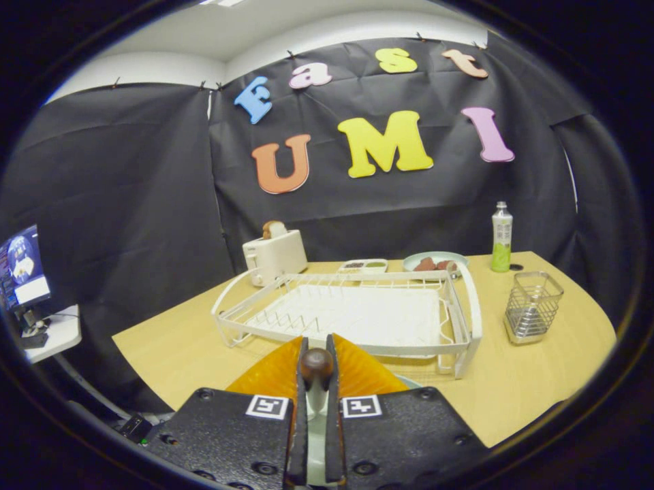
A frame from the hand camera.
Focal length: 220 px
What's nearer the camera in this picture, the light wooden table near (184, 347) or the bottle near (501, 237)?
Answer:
The light wooden table.
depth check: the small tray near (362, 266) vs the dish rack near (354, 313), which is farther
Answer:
The small tray.
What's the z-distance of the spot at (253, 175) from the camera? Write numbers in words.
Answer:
Ninety-nine centimetres.
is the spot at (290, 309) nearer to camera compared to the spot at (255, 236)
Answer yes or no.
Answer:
Yes.
